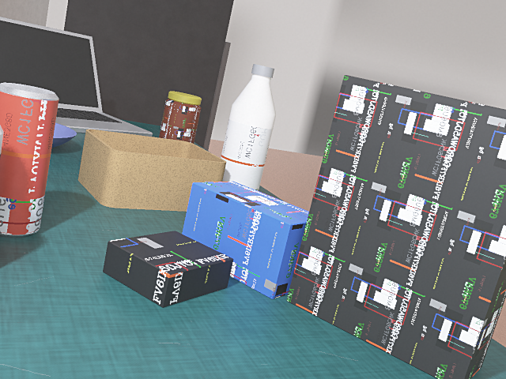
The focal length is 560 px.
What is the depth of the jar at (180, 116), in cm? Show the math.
Actual size ≈ 7.0 cm
Edges: (163, 113), (198, 120)
Apparent size = √((198 − 163)² + (120 − 113)²) = 36 px
Distance = focal length × actual size / apparent size = 560 × 7.0 / 36 = 108.9 cm
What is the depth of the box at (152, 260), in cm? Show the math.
Actual size ≈ 9.9 cm
Edges: (110, 240), (214, 291)
Apparent size = √((214 − 110)² + (291 − 240)²) = 116 px
Distance = focal length × actual size / apparent size = 560 × 9.9 / 116 = 47.8 cm
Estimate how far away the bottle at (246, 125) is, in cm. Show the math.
Actual size ≈ 6.2 cm
Edges: (228, 121), (272, 131)
Apparent size = √((272 − 228)² + (131 − 121)²) = 45 px
Distance = focal length × actual size / apparent size = 560 × 6.2 / 45 = 77.2 cm
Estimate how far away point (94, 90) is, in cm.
132.8
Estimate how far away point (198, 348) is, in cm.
39.1
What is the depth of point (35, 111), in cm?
48.0
